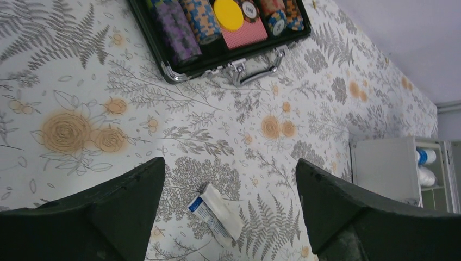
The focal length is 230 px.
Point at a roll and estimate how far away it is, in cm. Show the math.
Pixel: (165, 20)
Endpoints: (162, 34), (187, 23)
Apparent span = sqrt((187 - 162)^2 + (34 - 23)^2) = 27 px
Real span: about 3.3 cm
Distance = focal length * real span / apparent span = 230 * 3.3 / 27 = 28.1 cm
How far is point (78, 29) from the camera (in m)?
0.26
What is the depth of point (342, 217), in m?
0.09
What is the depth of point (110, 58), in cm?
27.0
